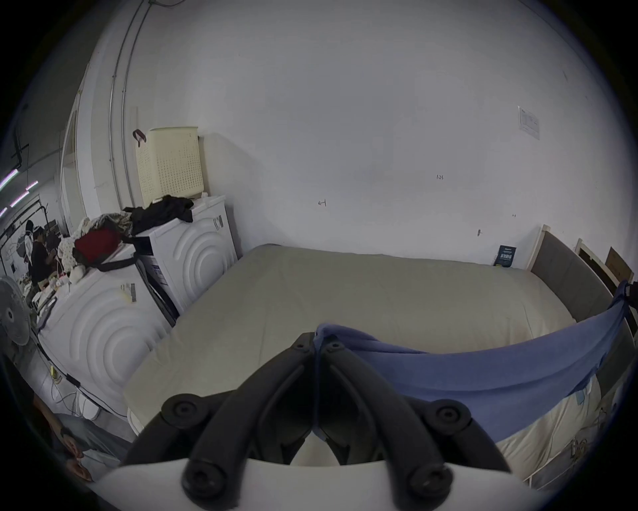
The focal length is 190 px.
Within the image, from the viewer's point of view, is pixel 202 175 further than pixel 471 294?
Yes

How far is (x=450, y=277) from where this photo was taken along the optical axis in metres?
0.800

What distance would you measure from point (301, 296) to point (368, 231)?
557mm

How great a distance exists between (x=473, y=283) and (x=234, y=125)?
160.6cm

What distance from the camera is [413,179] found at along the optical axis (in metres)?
0.849

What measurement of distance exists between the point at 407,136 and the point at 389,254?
66.9 centimetres

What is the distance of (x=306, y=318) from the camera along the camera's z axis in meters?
0.644

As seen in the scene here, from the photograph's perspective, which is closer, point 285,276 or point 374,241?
point 285,276

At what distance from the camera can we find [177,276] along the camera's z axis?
0.713m

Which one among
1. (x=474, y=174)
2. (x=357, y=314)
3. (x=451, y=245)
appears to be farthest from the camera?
(x=451, y=245)

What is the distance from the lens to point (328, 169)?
3.053ft

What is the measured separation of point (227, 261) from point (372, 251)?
90.2cm

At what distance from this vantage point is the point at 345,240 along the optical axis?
1.112m

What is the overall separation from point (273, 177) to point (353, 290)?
0.765 m

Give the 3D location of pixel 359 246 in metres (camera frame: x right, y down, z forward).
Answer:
(0.237, -0.060, 1.108)

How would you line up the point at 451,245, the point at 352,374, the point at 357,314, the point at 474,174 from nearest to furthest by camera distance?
1. the point at 352,374
2. the point at 357,314
3. the point at 474,174
4. the point at 451,245

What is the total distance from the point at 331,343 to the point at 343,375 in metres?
0.025

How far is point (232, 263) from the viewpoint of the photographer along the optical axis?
1159 mm

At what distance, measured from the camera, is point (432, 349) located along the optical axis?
0.486 metres

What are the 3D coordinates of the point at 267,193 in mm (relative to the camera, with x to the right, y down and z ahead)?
(-312, -382, 1073)

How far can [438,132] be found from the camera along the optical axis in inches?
27.29

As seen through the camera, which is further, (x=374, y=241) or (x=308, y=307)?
(x=374, y=241)

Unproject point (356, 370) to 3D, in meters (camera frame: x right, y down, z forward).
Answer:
(0.016, 0.049, 0.071)
